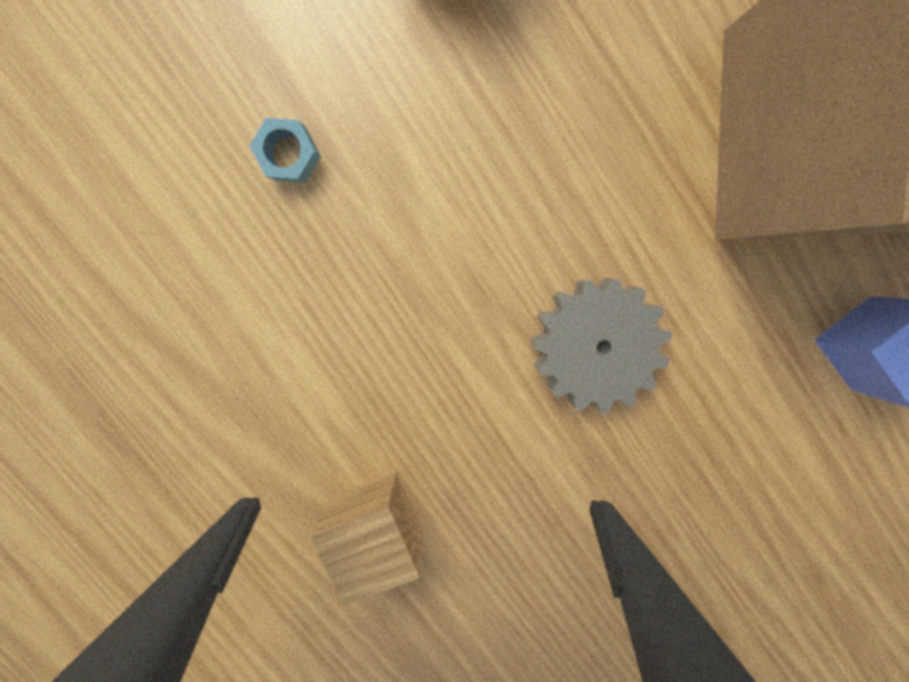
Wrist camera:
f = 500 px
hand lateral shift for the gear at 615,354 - right 6.6 cm
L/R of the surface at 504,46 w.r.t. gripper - right
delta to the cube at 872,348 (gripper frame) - right 14.9 cm, up 2.1 cm, forward 5.1 cm
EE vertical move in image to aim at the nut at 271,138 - up
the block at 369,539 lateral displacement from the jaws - left 2.1 cm
